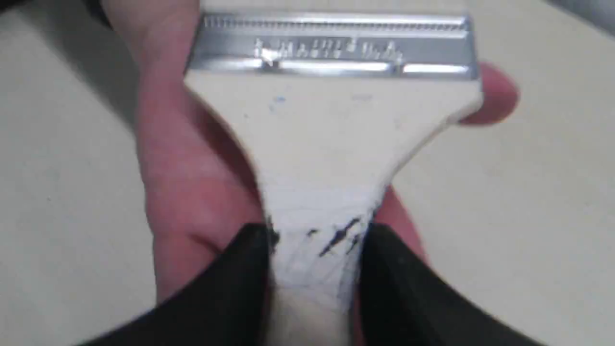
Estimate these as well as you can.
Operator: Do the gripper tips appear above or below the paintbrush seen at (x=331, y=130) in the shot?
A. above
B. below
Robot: B
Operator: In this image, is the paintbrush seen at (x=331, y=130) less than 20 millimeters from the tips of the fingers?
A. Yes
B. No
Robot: B
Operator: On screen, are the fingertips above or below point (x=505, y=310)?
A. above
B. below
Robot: A
